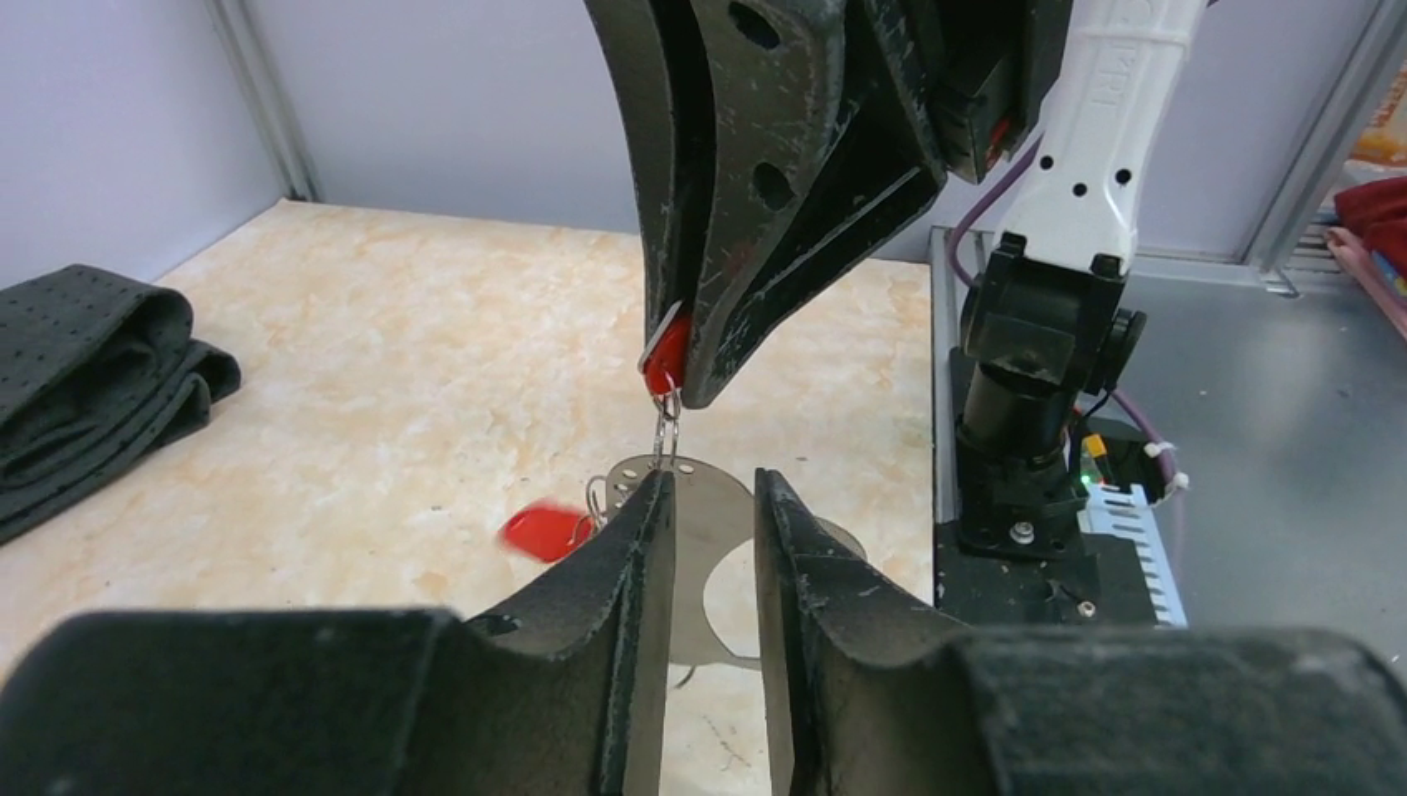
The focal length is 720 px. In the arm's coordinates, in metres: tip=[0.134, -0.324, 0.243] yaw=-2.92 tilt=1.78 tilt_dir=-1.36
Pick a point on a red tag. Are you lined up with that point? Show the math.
Red tag: pixel (545, 531)
Going straight down, the gripper lands at: (715, 491)
Error right in the picture ~ -0.111 m
Error up in the picture ~ 0.188 m (measured in the arm's xy plane; from this camera angle, the point appears below the landing spot)
Picture right, in the arm's axes = (cos(yaw), sin(yaw)) = (cos(-2.92), sin(-2.92)) = (-0.976, -0.220)
Picture up, in the arm's axes = (-sin(yaw), cos(yaw)) = (0.220, -0.976)
Move = error right * picture right + error up * picture up = -0.111 * (-0.976, -0.220) + 0.188 * (0.220, -0.976) = (0.150, -0.159) m
Target = tip + move = (0.134, -0.324) + (0.150, -0.159) = (0.284, -0.483) m
Distance to move = sqrt(0.150**2 + (-0.159)**2) = 0.219 m
Lined up (within 0.02 m)? 0.219 >= 0.02, so no
